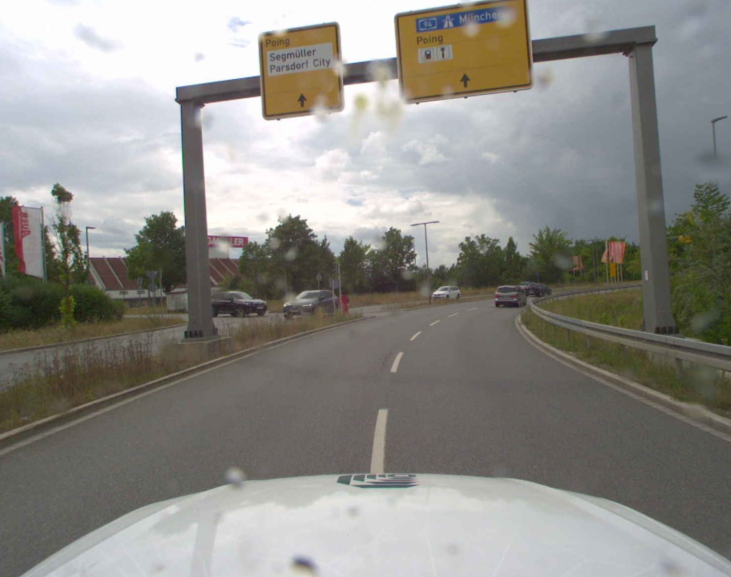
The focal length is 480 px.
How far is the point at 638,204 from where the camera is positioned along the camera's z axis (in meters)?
10.9

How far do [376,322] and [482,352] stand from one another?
10.8m

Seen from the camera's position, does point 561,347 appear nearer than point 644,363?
No

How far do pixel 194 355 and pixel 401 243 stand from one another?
58.8m

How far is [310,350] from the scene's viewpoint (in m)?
12.6

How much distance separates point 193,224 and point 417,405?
319 inches

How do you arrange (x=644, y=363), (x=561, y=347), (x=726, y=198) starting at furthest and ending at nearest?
(x=726, y=198) > (x=561, y=347) > (x=644, y=363)

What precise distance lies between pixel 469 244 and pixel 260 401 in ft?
235

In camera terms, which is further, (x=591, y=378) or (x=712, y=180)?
(x=712, y=180)

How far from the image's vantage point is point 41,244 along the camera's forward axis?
2940cm

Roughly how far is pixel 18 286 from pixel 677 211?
100ft

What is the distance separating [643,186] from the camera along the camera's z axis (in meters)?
10.6

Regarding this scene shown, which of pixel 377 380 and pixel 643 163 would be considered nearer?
pixel 377 380

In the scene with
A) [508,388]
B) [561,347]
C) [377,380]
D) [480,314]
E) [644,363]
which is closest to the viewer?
[508,388]

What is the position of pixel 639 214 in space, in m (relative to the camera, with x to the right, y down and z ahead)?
(6.15, -1.63, 10.78)

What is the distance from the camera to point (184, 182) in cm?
1214

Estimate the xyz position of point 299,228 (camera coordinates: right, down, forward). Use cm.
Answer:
(-851, -770, 6284)

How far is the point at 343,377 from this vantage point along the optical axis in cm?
869

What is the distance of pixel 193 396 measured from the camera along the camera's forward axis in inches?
281

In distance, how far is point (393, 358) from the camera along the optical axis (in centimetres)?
1107

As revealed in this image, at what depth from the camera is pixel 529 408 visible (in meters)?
6.22

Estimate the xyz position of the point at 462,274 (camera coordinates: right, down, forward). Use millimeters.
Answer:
(15627, -2199, 77292)

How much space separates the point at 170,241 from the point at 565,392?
58.0m
